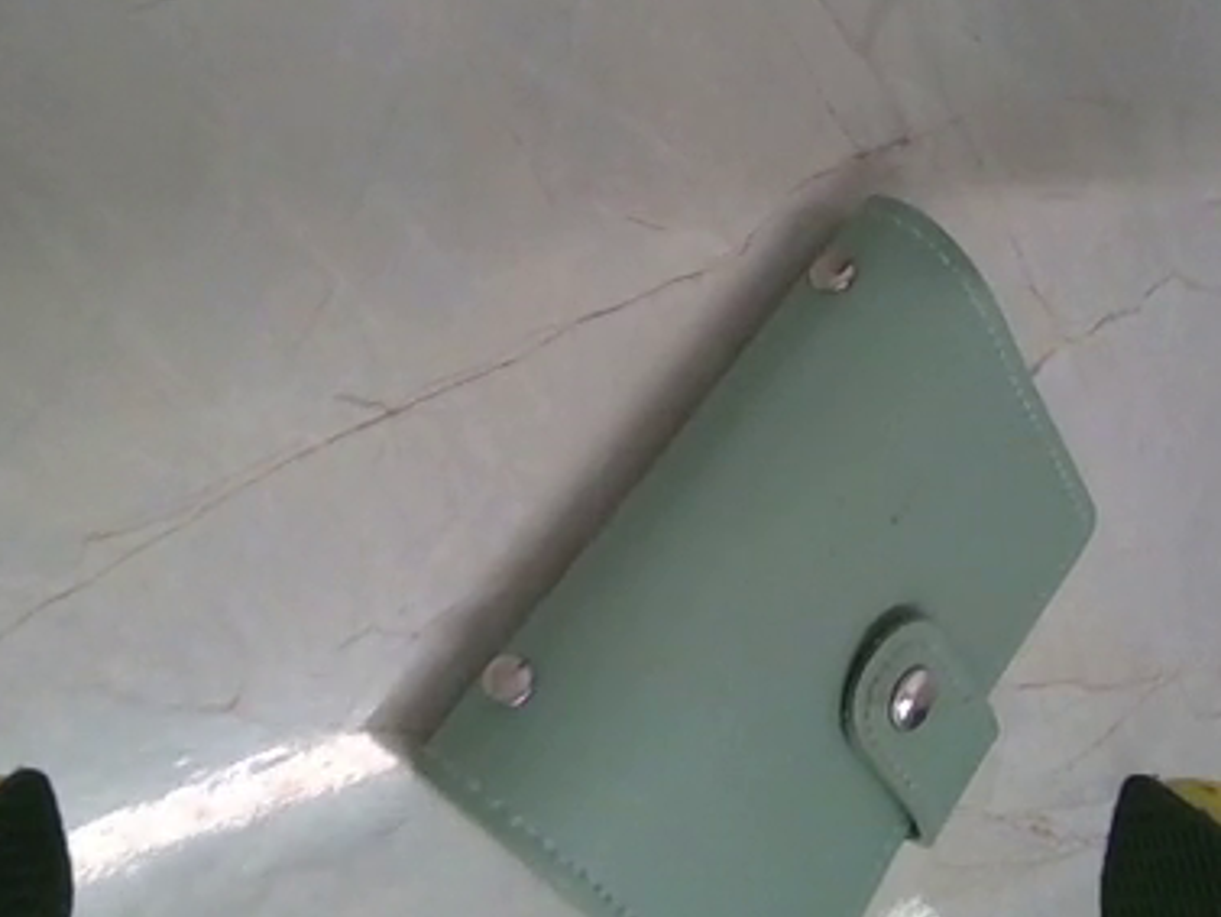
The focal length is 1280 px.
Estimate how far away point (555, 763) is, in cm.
16.0
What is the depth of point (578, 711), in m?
0.161
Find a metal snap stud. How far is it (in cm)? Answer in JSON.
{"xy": [510, 675], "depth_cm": 16.1}
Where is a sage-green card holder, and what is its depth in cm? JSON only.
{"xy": [740, 701], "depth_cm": 17.2}
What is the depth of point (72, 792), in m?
0.140
